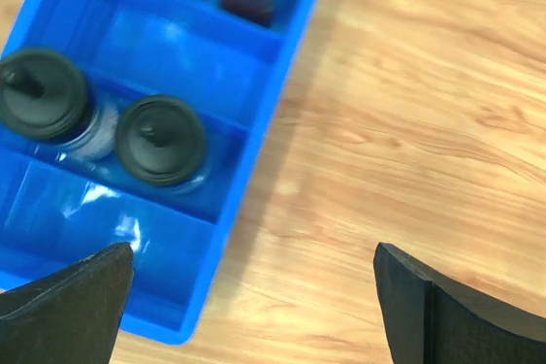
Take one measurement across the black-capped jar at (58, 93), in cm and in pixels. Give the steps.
Actual span: about 5.6 cm
Edge pixels: (39, 142), (71, 63)
Apparent span = sqrt((71 - 39)^2 + (142 - 63)^2) = 85 px
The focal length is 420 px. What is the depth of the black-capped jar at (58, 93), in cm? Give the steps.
Distance = focal length * actual span / apparent span = 420 * 5.6 / 85 = 27.7 cm
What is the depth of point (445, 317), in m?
0.09
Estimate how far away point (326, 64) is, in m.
0.41
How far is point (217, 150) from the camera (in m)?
0.39
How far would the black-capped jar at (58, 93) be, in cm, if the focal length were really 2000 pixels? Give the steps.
Distance = focal length * actual span / apparent span = 2000 * 5.6 / 85 = 131.8 cm
